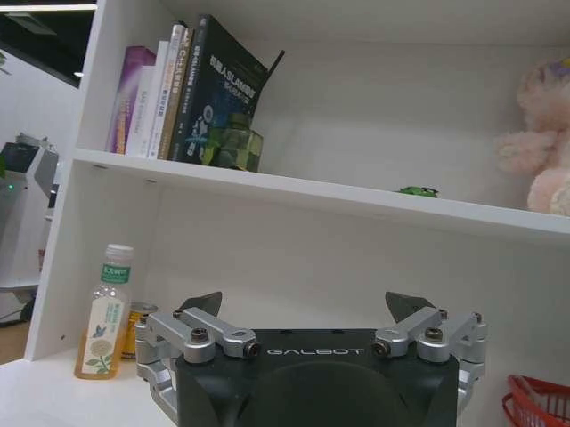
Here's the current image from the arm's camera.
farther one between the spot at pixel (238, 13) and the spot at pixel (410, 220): The spot at pixel (238, 13).
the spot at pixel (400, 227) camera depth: 63.7 centimeters.
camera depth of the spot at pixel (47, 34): 575.1 centimeters.
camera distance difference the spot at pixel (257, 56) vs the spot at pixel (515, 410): 23.8 centimeters.
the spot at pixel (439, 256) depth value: 61.8 centimeters.
